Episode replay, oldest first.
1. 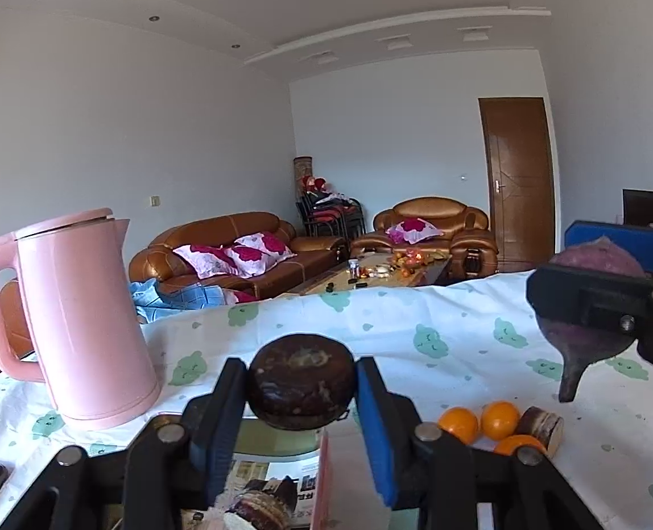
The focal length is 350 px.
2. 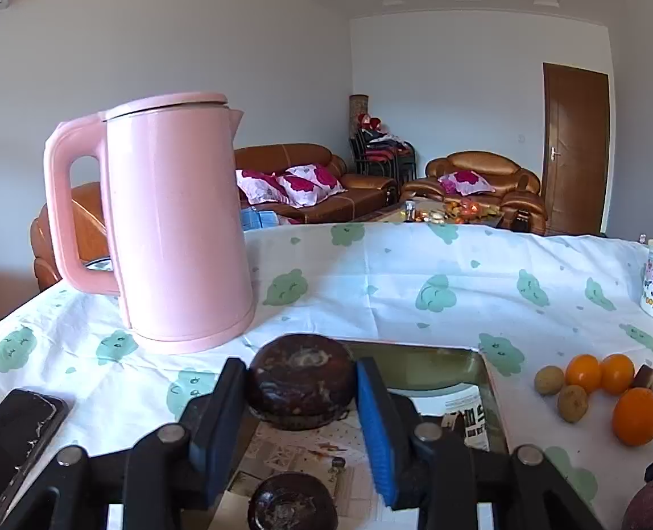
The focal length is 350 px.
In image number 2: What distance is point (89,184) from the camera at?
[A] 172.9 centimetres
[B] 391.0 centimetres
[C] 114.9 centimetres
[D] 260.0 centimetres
C

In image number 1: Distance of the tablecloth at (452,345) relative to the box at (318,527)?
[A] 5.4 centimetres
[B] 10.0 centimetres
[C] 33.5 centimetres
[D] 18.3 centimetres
C

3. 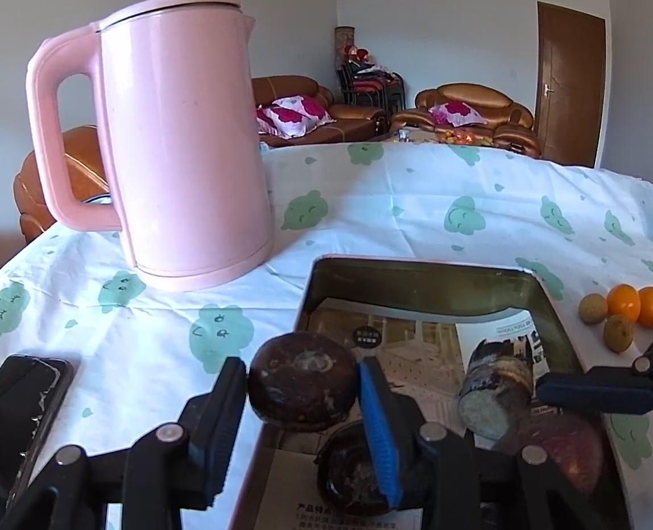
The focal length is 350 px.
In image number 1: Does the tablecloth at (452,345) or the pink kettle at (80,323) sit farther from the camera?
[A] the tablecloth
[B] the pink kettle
A

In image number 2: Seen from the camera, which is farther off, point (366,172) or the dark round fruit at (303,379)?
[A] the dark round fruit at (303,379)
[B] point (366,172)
B

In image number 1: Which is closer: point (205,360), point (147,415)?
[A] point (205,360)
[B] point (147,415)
B

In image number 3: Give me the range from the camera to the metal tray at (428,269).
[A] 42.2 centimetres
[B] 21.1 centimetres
B

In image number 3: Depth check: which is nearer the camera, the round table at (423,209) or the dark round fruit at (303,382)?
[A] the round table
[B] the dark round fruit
B

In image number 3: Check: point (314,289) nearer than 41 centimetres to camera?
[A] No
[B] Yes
B

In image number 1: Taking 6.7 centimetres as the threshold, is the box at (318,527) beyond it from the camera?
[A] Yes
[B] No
A

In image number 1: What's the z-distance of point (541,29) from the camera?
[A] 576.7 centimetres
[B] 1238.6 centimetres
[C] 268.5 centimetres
C

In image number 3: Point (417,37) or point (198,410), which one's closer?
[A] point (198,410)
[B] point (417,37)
A

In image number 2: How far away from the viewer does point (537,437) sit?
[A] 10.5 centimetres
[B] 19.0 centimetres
B

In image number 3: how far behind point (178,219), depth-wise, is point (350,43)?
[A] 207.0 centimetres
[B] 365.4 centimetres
B

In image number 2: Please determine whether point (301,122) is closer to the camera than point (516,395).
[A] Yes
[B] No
B

